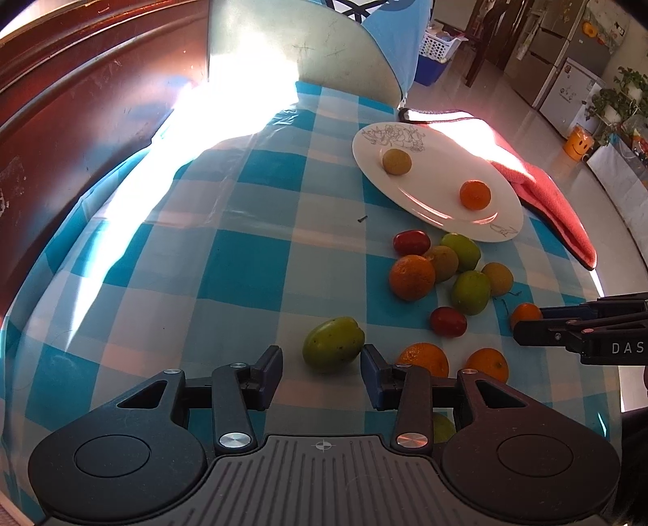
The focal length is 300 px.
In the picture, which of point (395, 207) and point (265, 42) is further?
point (265, 42)

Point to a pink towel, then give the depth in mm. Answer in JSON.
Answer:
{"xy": [555, 198], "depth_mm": 302}

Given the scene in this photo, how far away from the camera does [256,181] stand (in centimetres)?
25.3

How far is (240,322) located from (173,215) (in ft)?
0.367

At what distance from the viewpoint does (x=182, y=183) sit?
0.791 ft

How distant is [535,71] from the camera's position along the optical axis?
6.483ft

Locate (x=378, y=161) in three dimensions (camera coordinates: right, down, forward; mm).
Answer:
(55, -121, 290)

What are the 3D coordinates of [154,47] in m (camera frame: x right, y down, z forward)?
(-0.181, -0.247, 0.211)

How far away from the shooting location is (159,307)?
0.177 m

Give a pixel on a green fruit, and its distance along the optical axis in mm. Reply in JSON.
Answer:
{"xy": [332, 344], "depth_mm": 153}

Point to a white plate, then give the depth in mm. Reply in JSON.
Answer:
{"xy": [438, 189], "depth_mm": 293}

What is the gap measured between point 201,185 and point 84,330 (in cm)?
15.5

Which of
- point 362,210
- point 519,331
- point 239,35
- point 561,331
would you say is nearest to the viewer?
point 561,331

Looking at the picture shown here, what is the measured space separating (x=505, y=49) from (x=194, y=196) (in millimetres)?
4671

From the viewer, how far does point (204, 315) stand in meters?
0.181

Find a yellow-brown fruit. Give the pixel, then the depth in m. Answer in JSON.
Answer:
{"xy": [397, 161], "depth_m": 0.275}

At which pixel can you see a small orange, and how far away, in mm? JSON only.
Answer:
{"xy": [475, 195], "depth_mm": 269}

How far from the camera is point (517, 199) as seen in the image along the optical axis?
303mm

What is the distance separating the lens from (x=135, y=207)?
0.219 meters

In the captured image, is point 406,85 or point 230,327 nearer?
point 230,327

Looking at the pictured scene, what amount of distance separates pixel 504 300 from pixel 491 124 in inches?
68.31

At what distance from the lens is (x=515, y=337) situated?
0.194 metres
